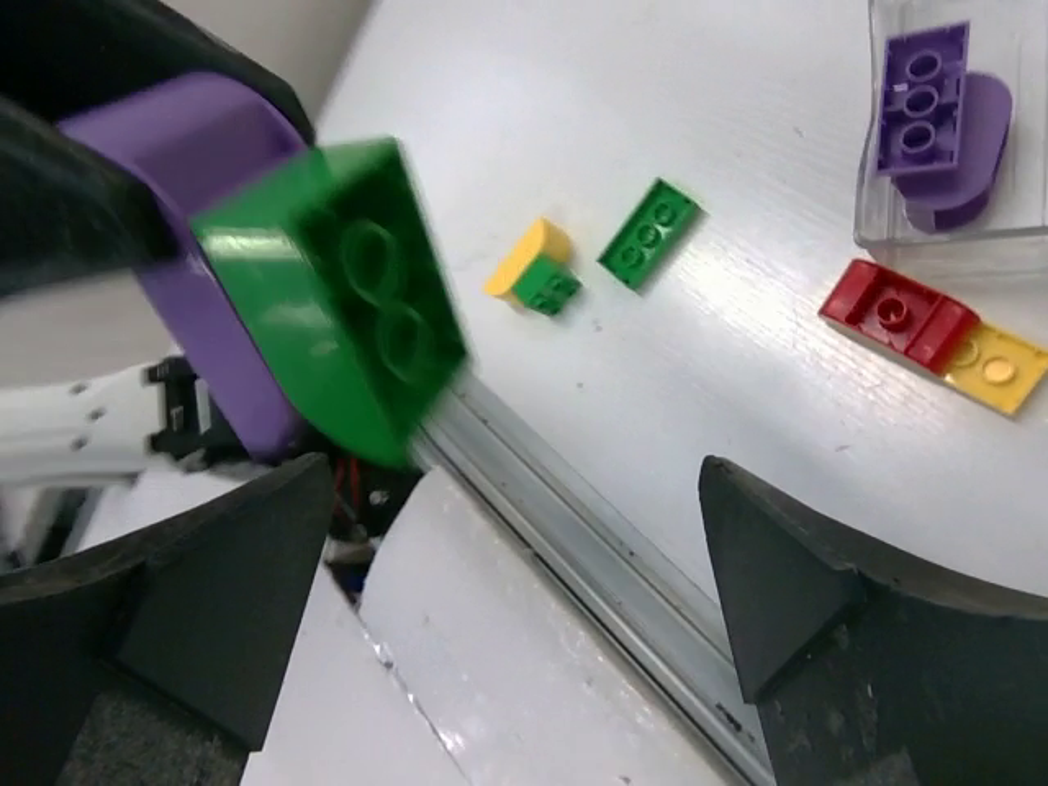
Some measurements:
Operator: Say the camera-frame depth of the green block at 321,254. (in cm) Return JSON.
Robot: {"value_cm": 9.4}
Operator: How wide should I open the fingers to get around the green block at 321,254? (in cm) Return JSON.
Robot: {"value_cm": 3.4}
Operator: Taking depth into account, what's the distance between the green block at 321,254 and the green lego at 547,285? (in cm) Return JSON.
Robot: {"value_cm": 32.2}
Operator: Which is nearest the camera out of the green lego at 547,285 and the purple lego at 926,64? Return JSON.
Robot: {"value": "purple lego"}
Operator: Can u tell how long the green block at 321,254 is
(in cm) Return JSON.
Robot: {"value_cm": 4.8}
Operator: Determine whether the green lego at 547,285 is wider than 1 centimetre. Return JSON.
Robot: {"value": true}
